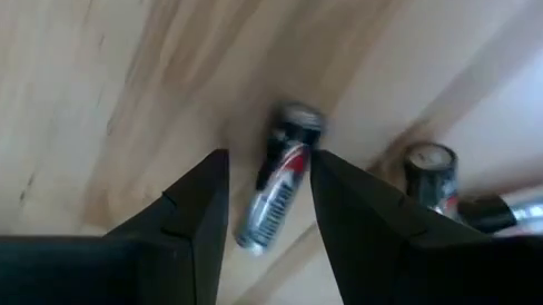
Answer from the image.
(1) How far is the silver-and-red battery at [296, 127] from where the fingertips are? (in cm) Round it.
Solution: 2
